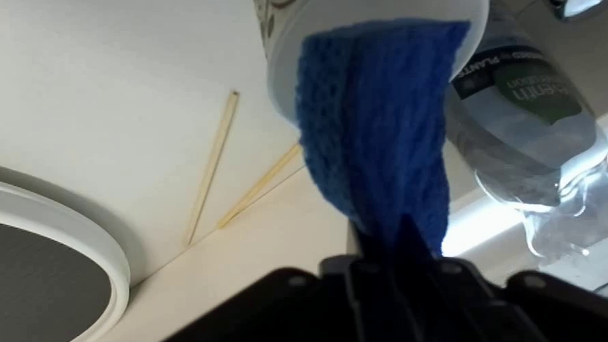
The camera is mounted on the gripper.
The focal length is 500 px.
Prompt: What distance separates point 520,26 from the camera?
Response: It's roughly 33.3 centimeters from the lens.

Prompt: depth from camera for point 479,247
Response: About 42.5 centimeters.

Prompt: Compute the depth of point 235,17 in camera coordinates.
Response: Around 30.0 centimeters.

Prompt: Tell me if point 493,189 is nearer to the camera than 20 centimeters.
Response: no

Prompt: From the camera, how far is point 161,316?
Response: I'd say 52.7 centimeters.

Prompt: I need to know if point 198,305 is closer than 120 centimeters to the camera.
Response: yes

